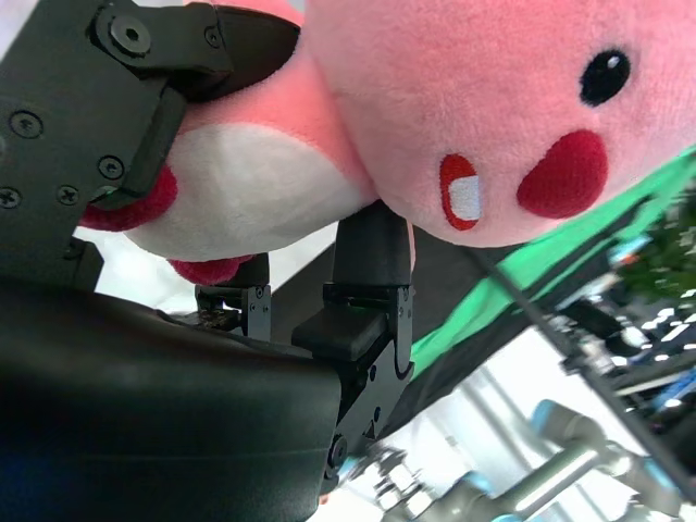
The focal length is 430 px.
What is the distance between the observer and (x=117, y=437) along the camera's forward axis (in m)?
0.06

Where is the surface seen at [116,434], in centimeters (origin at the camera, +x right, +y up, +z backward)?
(-3.0, -2.2, -5.4)

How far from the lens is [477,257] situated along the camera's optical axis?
0.68 meters

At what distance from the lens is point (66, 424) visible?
51 millimetres

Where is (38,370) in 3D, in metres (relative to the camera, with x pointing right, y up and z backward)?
(-0.037, -0.012, -0.050)

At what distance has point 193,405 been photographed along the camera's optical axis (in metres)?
0.06

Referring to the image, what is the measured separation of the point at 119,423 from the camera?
5.4 cm

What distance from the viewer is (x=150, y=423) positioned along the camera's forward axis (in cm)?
5.7

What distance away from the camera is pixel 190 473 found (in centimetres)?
6.2

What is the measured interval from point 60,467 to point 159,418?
0.039 feet

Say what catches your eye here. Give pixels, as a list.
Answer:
- doll (468, 109)

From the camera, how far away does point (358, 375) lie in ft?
0.36
